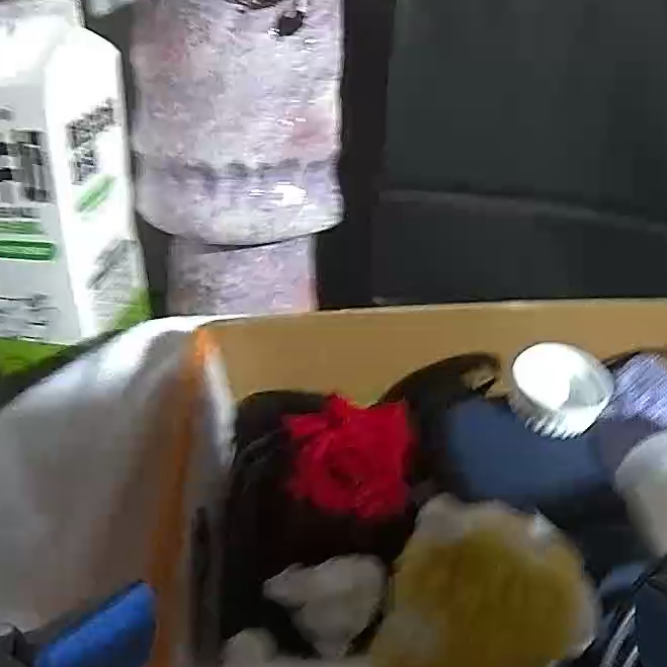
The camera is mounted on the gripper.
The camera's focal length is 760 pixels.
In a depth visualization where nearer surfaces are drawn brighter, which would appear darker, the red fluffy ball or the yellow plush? the red fluffy ball
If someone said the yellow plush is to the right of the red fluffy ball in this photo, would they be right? yes
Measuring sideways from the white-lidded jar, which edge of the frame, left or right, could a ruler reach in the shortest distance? right
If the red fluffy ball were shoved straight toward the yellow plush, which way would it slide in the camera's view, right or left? right
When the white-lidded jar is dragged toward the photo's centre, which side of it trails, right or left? right
